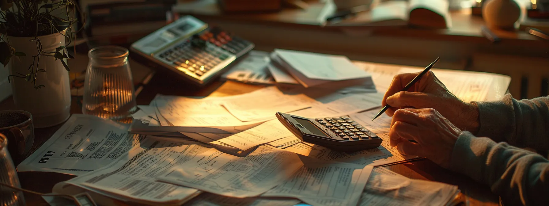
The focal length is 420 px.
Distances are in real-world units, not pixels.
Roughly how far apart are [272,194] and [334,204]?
0.30ft

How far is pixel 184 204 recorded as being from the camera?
1.96ft

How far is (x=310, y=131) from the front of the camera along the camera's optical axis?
0.76 meters

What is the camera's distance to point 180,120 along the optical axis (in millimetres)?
866

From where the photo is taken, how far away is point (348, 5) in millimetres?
1739

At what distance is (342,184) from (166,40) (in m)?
0.72

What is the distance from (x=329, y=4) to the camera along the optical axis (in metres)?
1.97

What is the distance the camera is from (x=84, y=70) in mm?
1137

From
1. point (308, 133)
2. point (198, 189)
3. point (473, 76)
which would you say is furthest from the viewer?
point (473, 76)

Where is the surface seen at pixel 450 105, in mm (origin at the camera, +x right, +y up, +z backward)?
(353, -5, -845)

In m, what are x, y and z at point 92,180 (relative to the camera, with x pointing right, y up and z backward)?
(-0.28, -0.12, -0.64)

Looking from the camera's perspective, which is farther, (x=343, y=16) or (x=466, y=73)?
(x=343, y=16)

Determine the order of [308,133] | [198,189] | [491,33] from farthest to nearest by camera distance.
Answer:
[491,33]
[308,133]
[198,189]

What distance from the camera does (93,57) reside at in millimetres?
878

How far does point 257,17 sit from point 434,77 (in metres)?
1.04

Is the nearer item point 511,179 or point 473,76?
point 511,179

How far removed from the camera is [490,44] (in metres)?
1.64

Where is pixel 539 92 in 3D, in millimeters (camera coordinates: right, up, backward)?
(1021, 40, -1616)

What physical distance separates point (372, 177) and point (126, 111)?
551 millimetres

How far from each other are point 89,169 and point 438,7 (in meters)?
1.41

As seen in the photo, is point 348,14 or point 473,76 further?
point 348,14

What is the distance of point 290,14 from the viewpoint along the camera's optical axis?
183cm

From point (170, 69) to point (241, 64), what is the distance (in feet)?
0.93
